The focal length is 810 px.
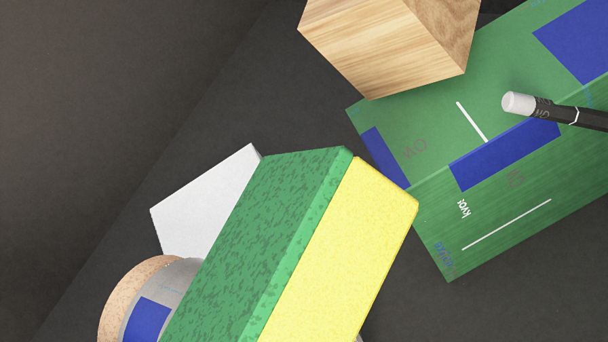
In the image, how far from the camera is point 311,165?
287 millimetres

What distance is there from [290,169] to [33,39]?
0.760 ft

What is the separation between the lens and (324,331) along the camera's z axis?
0.268 meters

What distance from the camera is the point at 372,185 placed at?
0.916ft

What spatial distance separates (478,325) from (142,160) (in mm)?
264

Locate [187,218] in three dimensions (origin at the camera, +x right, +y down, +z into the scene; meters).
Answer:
(-0.068, 0.027, 0.470)

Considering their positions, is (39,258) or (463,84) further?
(39,258)

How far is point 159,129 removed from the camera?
0.545m

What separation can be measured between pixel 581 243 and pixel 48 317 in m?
0.320

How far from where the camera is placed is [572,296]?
0.360 metres

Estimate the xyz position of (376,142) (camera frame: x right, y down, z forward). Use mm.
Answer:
(33, -13, 364)

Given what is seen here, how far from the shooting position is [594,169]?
1.208 feet

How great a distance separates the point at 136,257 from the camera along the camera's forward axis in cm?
49.9

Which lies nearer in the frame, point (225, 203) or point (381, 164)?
point (381, 164)

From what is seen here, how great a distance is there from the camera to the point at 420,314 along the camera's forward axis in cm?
38.8

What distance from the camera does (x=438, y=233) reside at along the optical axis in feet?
1.194

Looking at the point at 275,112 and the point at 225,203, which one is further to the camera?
the point at 275,112

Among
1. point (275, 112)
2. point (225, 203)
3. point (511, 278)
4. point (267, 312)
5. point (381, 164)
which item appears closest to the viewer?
point (267, 312)

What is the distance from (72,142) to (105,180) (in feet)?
0.119

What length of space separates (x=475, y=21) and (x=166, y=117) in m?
0.254

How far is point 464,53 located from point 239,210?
0.120 meters

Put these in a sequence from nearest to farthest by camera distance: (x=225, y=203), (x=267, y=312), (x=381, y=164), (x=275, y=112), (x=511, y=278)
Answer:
(x=267, y=312)
(x=381, y=164)
(x=511, y=278)
(x=225, y=203)
(x=275, y=112)

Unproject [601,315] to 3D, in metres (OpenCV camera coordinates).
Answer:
(0.129, 0.062, 0.349)
